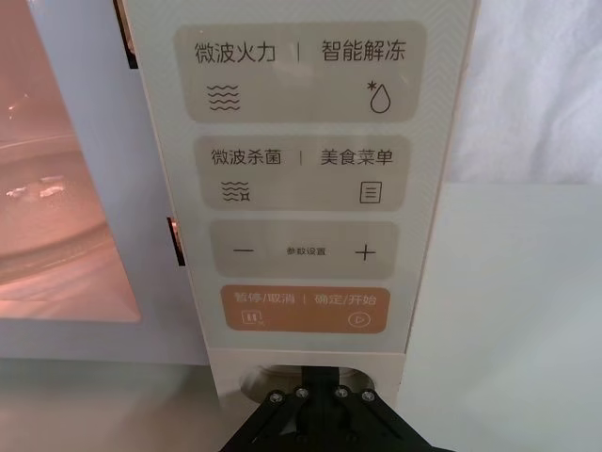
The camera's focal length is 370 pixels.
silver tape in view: Nope
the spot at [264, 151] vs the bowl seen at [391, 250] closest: No bowl visible
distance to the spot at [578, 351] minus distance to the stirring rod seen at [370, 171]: Not in frame
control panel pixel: [298, 192]
